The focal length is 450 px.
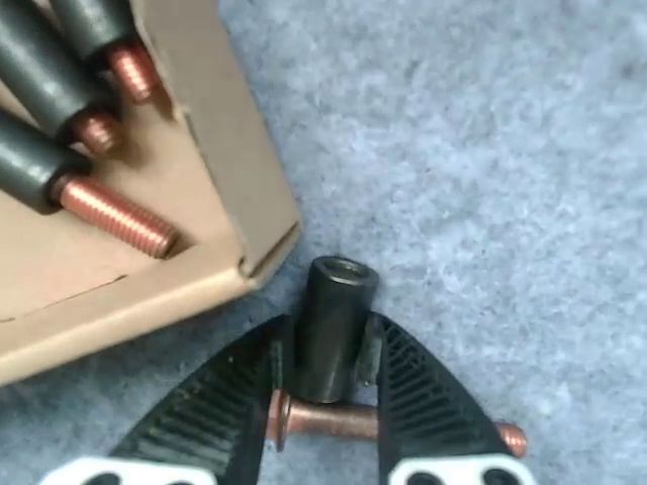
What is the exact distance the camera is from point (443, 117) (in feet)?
0.366

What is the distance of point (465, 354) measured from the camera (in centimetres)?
12.6

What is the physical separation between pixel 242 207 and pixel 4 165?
0.068m

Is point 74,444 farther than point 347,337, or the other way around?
point 74,444

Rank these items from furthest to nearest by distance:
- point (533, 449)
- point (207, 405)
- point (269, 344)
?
1. point (533, 449)
2. point (269, 344)
3. point (207, 405)

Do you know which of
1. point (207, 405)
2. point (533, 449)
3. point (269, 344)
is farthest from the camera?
point (533, 449)

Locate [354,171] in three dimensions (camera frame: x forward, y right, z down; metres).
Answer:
(0.117, 0.005, -0.018)

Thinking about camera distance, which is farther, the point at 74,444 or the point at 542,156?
the point at 74,444

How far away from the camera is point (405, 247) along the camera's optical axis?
12.0cm

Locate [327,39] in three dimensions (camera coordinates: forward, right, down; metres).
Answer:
(0.110, -0.002, -0.049)

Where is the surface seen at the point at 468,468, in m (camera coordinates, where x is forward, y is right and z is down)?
(0.077, 0.022, 0.038)

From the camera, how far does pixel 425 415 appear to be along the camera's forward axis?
89 millimetres

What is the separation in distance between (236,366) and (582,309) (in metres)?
0.090

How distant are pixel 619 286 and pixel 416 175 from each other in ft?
0.196

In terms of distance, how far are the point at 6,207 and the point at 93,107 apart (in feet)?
0.154

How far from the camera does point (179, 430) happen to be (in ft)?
0.273

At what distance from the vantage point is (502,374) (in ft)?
0.415

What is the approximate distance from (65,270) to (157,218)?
0.119 ft

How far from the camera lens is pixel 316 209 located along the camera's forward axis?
12.0 centimetres

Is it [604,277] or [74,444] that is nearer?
[604,277]

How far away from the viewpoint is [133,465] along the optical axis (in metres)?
0.073

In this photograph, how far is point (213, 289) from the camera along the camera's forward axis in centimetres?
7.3

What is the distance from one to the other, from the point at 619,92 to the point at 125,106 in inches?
4.72
